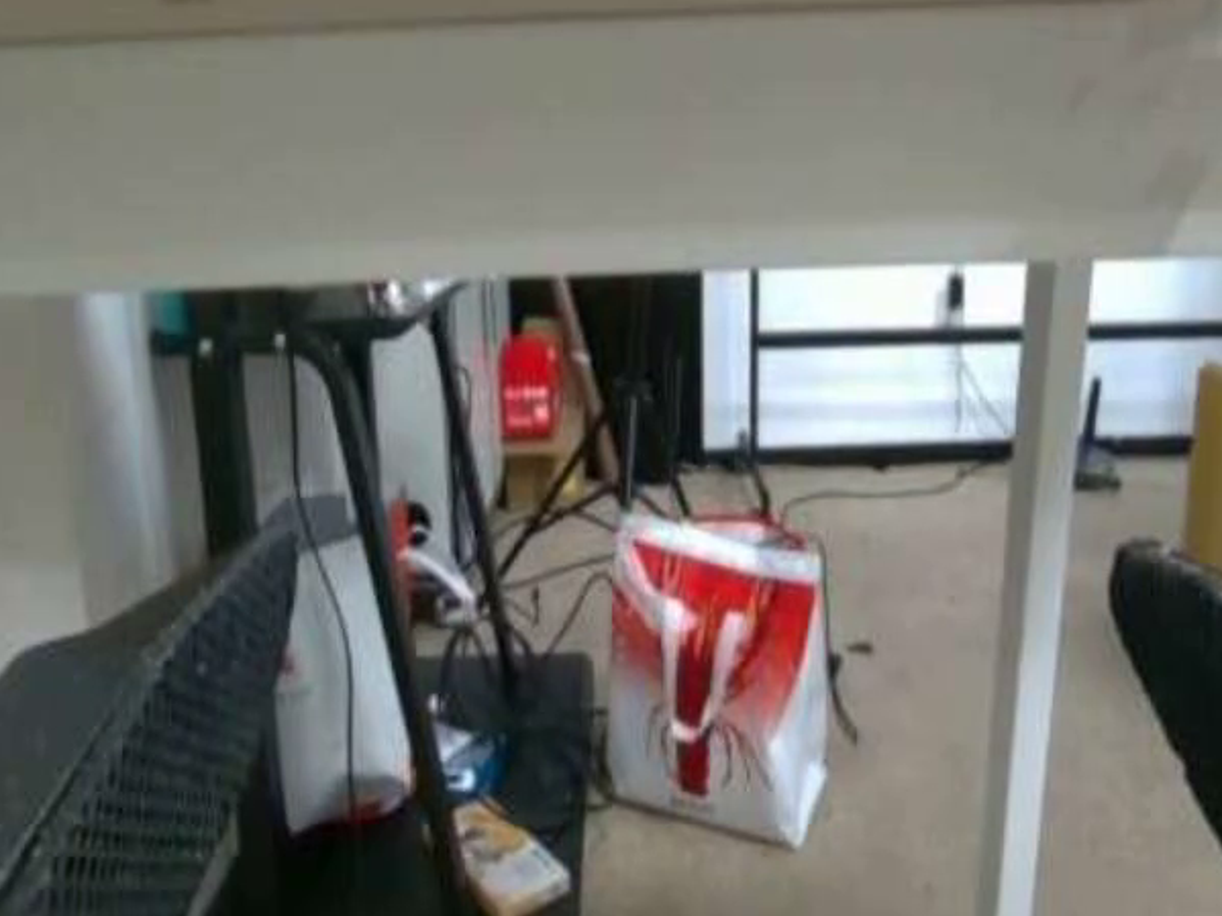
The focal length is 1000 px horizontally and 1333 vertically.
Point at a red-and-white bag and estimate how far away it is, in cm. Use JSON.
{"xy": [717, 721], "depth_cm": 132.5}
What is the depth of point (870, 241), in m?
0.24
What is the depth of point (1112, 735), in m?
1.58
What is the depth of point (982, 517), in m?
2.54
